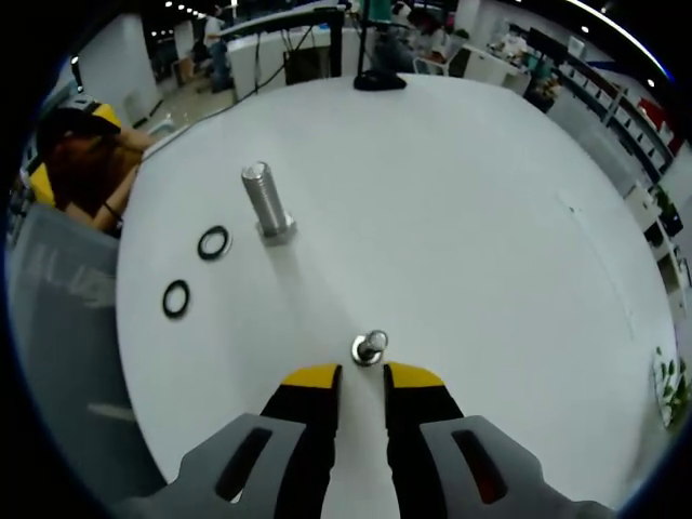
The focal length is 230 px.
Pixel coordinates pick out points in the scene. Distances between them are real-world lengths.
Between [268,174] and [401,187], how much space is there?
0.428 feet

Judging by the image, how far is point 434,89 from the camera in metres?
0.375

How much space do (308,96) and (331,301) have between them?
357mm

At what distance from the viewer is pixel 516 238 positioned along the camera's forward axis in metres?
0.191

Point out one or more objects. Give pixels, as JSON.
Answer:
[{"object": "small bolt", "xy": [369, 346]}]

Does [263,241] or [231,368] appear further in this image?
[263,241]

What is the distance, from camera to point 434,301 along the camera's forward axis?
6.25 inches

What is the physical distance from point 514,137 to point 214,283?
1.661 ft

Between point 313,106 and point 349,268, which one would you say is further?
point 313,106

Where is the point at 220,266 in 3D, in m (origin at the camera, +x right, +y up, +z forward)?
(-0.108, -0.001, 0.165)

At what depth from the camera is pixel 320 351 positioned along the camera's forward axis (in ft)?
0.461

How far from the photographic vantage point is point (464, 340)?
0.146 meters

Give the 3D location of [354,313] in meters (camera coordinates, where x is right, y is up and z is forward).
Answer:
(0.001, -0.033, 0.154)

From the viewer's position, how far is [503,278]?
0.555ft

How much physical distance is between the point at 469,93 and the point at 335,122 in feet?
1.378

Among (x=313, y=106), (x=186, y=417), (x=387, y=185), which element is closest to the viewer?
(x=186, y=417)

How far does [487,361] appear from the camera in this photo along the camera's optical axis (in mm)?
138

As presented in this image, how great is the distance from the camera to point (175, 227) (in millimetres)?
182
